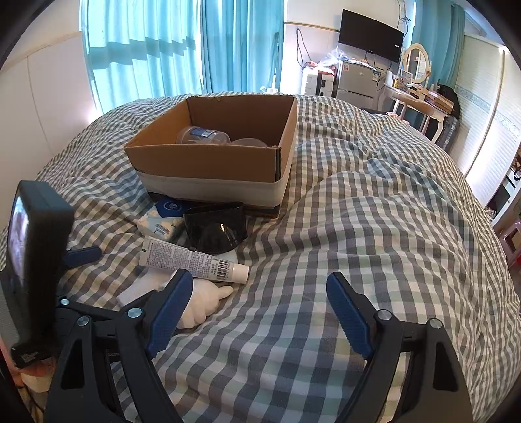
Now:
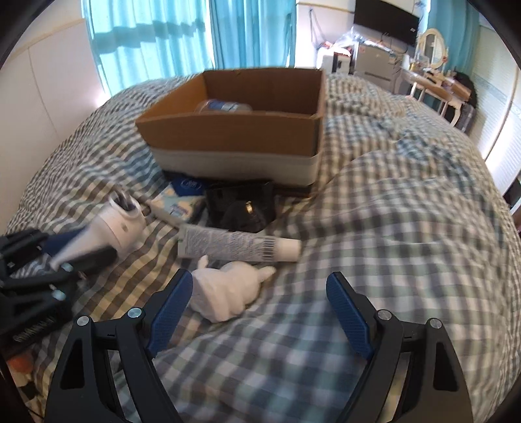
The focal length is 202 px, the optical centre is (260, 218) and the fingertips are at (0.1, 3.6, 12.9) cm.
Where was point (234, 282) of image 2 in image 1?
[200, 296]
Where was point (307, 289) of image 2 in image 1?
[267, 295]
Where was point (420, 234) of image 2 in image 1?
[372, 247]
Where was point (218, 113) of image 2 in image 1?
[197, 143]
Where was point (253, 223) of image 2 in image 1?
[226, 242]
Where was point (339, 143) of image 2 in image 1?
[309, 165]
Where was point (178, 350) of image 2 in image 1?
[169, 351]
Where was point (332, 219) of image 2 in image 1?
[293, 237]
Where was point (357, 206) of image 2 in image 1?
[316, 224]
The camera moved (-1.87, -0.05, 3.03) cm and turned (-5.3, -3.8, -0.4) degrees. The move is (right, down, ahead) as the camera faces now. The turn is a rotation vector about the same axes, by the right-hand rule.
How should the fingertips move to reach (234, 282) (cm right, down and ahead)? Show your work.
Same point in image 1: (200, 296)
Lens distortion: too large to triangulate
Depth by eye ~ 15.5 cm
Right of the camera ~ -2.1 cm
Down from the camera ~ 5.1 cm
From the fingertips = (right, down, depth) - fingertips = (-2.1, 5.1, 15.5) - (0.1, 3.6, 12.9) = (-2.2, 1.5, 2.6) cm
Is that point where the fingertips would close? no
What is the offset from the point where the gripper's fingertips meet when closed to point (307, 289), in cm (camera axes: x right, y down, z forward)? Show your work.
Same point in image 1: (267, 295)
Lens distortion: too large to triangulate
Depth by eye ~ 13.9 cm
Right of the camera ~ 3.5 cm
Down from the camera ~ 5.2 cm
From the fingertips = (right, down, depth) - fingertips = (3.5, 5.2, 13.9) - (0.1, 3.6, 12.9) = (3.4, 1.6, 1.0) cm
Is that point where the fingertips would close? maybe
